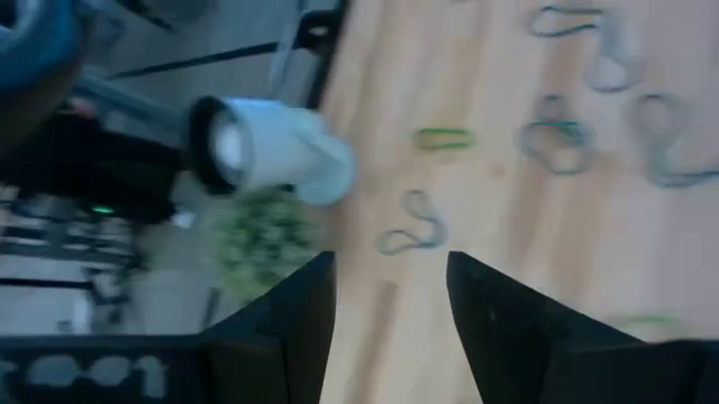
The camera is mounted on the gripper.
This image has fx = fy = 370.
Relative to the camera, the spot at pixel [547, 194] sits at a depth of 13.6 inches.
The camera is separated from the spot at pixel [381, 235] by 17.8 inches.
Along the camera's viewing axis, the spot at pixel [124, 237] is 113.7 inches out.
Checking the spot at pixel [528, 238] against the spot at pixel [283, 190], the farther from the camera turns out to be the spot at pixel [283, 190].
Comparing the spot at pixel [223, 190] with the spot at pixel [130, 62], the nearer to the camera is the spot at pixel [223, 190].
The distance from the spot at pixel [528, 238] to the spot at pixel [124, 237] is 129.1 inches.
